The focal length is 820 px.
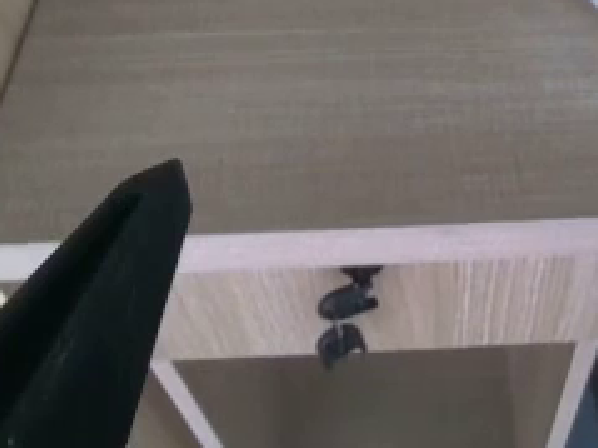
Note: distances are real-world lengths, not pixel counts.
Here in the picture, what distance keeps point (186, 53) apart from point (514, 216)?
7.62 inches

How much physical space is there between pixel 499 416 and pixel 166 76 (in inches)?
23.91

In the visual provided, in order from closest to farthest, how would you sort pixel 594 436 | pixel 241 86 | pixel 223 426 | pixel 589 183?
pixel 589 183, pixel 241 86, pixel 223 426, pixel 594 436

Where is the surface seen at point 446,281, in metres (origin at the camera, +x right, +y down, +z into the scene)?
(0.077, 0.030, 0.420)

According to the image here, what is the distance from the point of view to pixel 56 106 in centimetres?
42.6

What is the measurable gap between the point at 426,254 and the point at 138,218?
271mm

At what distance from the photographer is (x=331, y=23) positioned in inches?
17.33

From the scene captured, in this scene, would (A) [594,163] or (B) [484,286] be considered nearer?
(A) [594,163]

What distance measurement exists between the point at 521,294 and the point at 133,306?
347 mm

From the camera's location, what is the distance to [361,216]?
0.37 meters

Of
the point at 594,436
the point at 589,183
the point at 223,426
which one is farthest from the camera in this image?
the point at 594,436

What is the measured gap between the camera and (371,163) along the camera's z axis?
0.38 meters

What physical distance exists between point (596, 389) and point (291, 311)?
72.7cm

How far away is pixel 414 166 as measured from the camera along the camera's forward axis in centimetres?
37.9

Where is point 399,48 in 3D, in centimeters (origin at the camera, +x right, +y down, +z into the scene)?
(5.3, -9.1, 42.3)

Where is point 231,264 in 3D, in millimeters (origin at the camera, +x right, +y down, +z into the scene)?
(-29, 18, 380)

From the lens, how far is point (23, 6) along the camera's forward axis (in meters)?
0.46

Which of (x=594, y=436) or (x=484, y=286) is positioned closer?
(x=484, y=286)

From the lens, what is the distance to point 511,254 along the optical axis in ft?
1.21

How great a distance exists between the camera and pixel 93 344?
0.10m

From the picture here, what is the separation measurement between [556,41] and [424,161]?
0.11m

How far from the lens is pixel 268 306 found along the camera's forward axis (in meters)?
0.44

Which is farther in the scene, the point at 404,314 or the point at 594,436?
the point at 594,436
